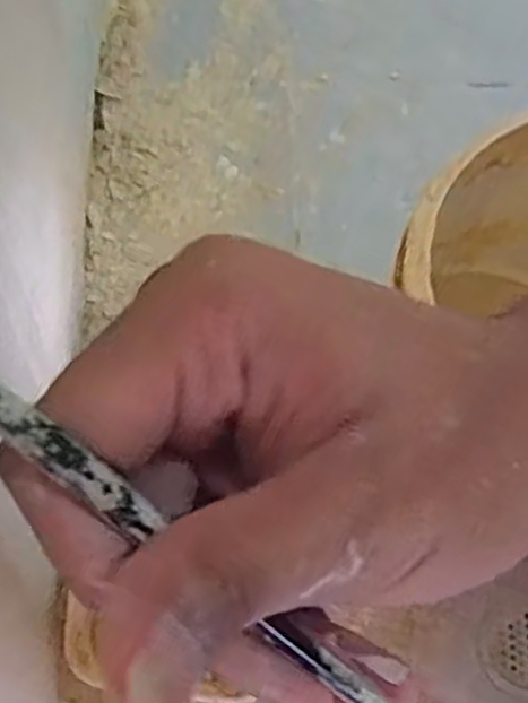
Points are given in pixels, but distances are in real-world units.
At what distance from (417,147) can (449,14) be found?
11.9cm

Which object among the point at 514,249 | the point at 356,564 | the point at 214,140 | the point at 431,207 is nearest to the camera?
the point at 356,564

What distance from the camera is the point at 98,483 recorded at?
12.7 centimetres

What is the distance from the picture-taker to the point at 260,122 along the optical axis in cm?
62.6

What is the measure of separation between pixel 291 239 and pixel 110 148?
142 mm

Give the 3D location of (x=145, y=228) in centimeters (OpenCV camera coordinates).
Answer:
(-8.5, -8.3, 58.1)

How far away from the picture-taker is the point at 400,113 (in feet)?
2.103

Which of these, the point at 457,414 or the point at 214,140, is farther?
the point at 214,140

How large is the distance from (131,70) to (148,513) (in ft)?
1.791

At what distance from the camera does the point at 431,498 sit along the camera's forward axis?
0.140 m

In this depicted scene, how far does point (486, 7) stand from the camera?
0.681 meters

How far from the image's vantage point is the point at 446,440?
0.467 feet

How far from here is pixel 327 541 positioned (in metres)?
0.129

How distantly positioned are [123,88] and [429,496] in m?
0.534

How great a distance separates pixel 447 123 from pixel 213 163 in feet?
0.567

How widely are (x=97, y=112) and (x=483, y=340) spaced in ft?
1.611

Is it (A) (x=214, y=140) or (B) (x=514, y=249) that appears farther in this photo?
(A) (x=214, y=140)

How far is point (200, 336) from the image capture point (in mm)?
133

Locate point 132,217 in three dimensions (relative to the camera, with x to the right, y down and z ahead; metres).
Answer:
(-0.094, -0.092, 0.582)

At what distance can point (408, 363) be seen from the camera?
142 mm

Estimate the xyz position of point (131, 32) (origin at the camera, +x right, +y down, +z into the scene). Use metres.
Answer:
(-0.101, -0.231, 0.632)

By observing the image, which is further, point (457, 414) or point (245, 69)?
point (245, 69)

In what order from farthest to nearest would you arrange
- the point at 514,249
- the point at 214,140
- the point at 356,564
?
1. the point at 214,140
2. the point at 514,249
3. the point at 356,564
